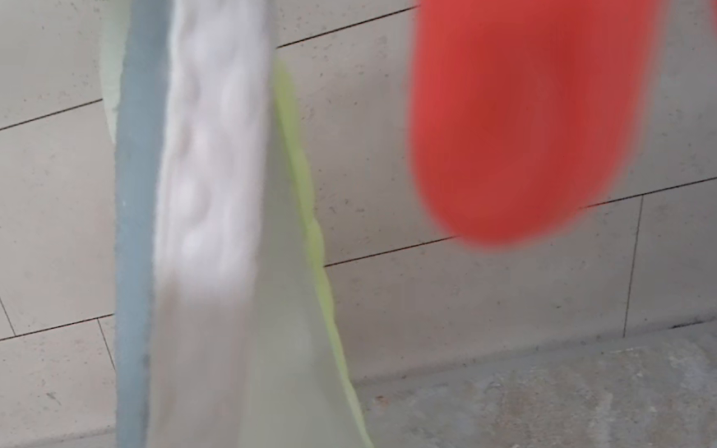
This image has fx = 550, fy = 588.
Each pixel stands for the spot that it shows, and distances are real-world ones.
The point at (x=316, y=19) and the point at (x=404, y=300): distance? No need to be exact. Approximately 6 inches.
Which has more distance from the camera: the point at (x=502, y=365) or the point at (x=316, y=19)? That's the point at (x=502, y=365).
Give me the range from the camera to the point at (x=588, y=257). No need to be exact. That's 15 inches.
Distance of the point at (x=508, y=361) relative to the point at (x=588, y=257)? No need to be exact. Roughly 3 inches in a straight line.
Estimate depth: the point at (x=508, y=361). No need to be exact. Somewhere near 14 inches.
